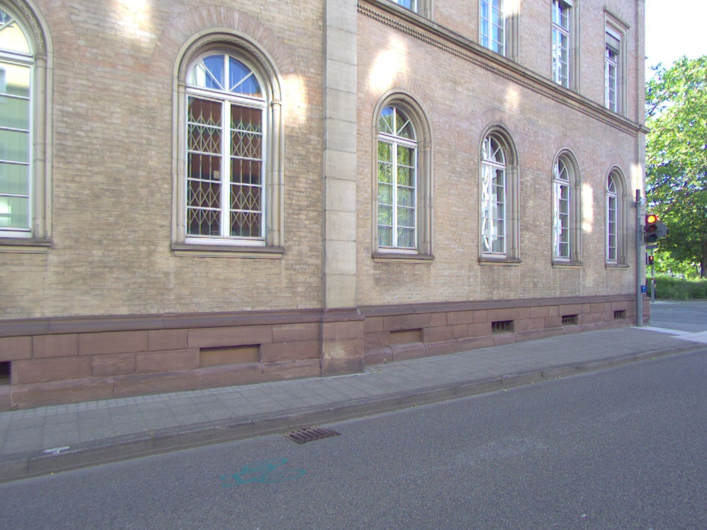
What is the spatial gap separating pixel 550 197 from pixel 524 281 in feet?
7.44

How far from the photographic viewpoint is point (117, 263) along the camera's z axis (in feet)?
18.1

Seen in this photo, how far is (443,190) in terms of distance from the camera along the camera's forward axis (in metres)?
9.17

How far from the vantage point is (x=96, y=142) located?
537 centimetres

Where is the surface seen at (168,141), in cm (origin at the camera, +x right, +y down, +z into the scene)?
(-238, -153, 585)

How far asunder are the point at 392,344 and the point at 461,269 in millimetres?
2416

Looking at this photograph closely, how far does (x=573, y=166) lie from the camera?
41.9 feet

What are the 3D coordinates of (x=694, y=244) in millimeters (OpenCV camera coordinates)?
(27451, -1576, 39216)

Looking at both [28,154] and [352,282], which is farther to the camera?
[352,282]

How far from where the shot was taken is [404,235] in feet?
29.4

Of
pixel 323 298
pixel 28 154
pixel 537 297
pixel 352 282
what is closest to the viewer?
pixel 28 154

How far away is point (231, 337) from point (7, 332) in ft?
8.21

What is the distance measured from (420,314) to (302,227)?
2.96 meters

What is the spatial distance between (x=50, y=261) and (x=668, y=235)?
46.5 meters

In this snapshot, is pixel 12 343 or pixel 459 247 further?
pixel 459 247

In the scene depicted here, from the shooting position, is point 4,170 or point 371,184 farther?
point 371,184

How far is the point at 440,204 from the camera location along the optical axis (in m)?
9.13

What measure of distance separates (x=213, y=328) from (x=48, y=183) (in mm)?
2526

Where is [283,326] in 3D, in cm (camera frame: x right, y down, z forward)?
(-99, 84, 652)

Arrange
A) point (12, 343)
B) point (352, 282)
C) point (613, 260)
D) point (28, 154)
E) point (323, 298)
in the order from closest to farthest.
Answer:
point (12, 343) < point (28, 154) < point (323, 298) < point (352, 282) < point (613, 260)

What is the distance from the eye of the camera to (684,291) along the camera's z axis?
105 feet

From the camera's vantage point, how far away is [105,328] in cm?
534

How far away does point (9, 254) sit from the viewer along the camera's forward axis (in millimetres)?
4930
